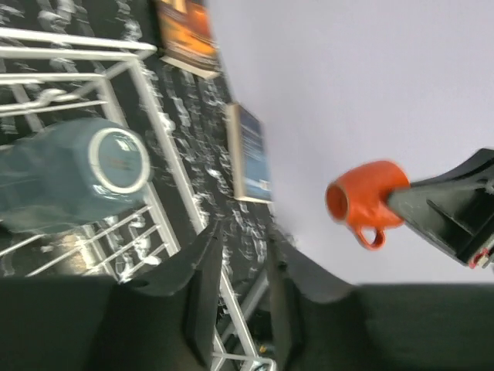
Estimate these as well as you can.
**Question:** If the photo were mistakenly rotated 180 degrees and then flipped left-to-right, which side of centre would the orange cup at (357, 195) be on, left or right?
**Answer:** right

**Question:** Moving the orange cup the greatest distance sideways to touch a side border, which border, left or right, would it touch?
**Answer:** left

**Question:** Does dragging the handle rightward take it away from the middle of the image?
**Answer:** yes

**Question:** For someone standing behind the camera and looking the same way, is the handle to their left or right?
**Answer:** right

